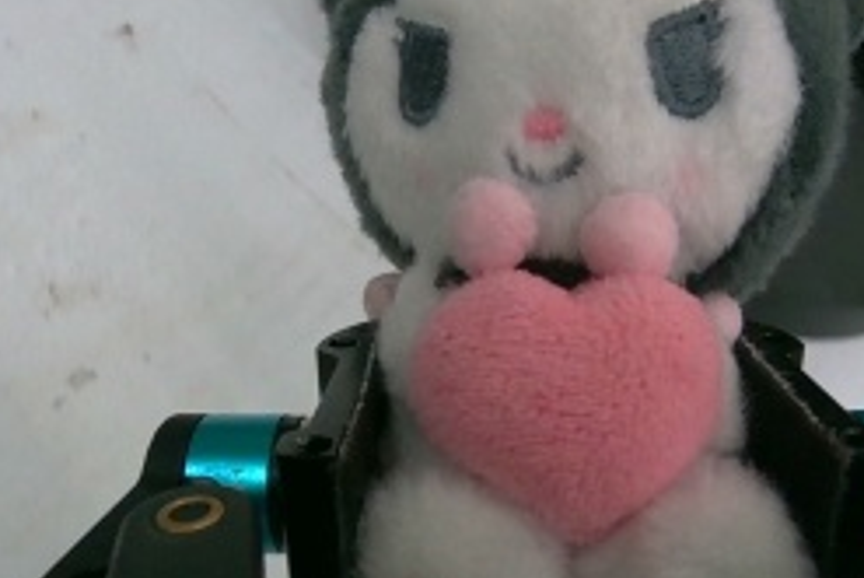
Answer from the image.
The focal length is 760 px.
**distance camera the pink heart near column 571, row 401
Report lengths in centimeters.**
7 cm

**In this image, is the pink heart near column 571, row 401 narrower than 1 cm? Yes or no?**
no

